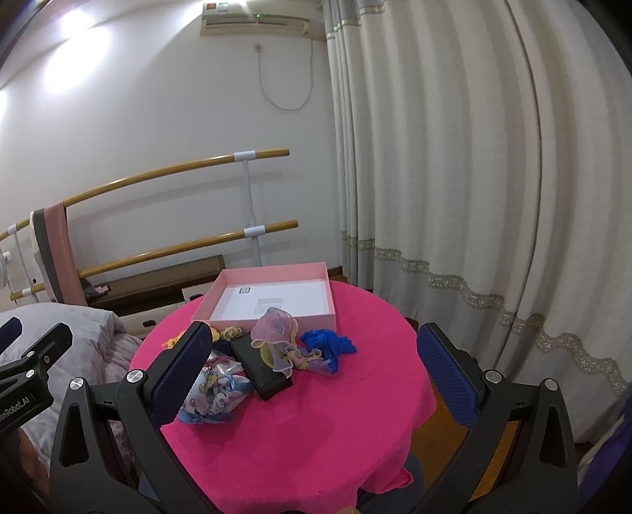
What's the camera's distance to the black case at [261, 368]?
About 32.8 centimeters

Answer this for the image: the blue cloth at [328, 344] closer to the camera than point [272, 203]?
Yes

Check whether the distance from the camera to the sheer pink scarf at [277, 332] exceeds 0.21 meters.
Yes

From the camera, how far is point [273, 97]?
About 159.1 centimeters

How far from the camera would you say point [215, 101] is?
About 140.0 centimeters

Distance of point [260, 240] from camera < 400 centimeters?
Yes

